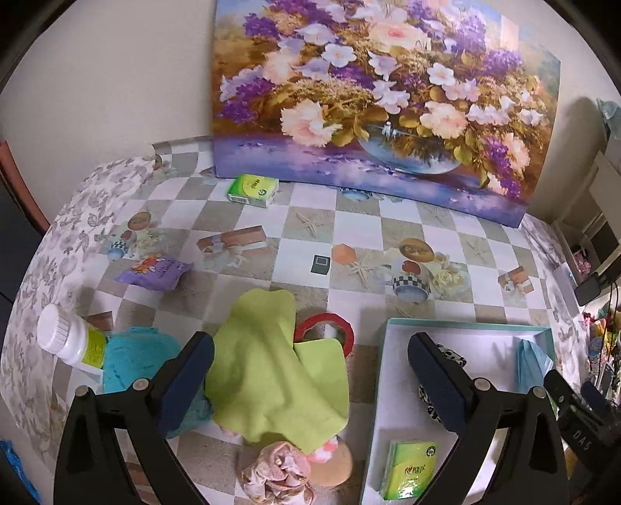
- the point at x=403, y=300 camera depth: 26.7 centimeters
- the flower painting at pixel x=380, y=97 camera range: 26.2 centimeters
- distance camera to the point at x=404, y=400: 20.3 centimeters
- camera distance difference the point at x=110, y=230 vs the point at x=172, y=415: 25.1 centimeters
